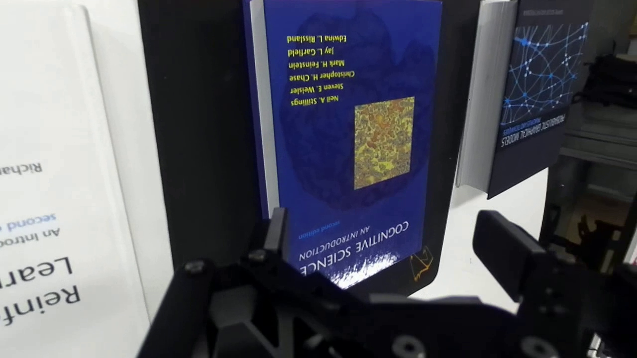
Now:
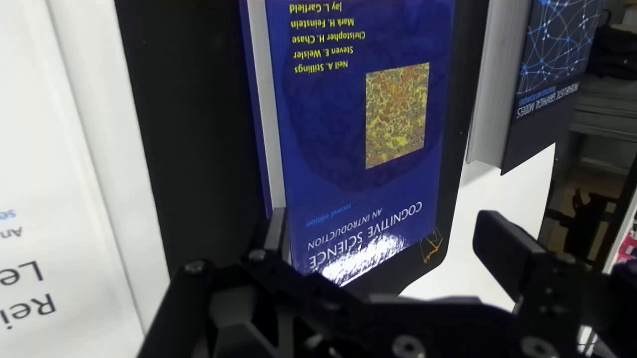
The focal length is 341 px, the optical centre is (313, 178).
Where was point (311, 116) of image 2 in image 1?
[305, 142]
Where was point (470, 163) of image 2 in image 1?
[459, 187]
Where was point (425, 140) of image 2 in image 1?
[411, 165]
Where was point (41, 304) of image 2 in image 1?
[68, 294]
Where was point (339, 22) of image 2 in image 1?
[331, 63]
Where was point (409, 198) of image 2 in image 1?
[396, 218]
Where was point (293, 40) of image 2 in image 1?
[290, 78]
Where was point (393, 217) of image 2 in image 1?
[380, 234]
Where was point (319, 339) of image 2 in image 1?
on the gripper
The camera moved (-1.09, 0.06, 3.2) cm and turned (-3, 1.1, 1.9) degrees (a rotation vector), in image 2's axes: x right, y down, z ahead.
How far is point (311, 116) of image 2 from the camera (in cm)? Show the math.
In image 1: (305, 142)
Lens distortion: small
Without the rotation = (305, 142) rotated by (3, -1.1, -1.9) degrees = (297, 124)
Disparity in x = 297 - 311 = -14 px
Pixels from centre = 297 - 313 = -16 px
Depth = (focal length × move right - pixels from centre × move ahead) / disparity = (341 × (-1.09) - (-16) × 3.2) / (-14) = (-371.69 - (-51.2)) / (-14) = -320.49 / (-14) = 22.9 cm
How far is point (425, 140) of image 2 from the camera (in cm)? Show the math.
In image 1: (411, 165)
Lens distortion: small
Without the rotation = (411, 165) rotated by (3, -1.1, -1.9) degrees = (404, 144)
Disparity in x = 404 - 425 = -21 px
Pixels from centre = 404 - 313 = 91 px
Depth = (focal length × move right - pixels from centre × move ahead) / disparity = (341 × (-1.09) - 91 × 3.2) / (-21) = (-371.69 - 291.2) / (-21) = -662.89 / (-21) = 31.6 cm
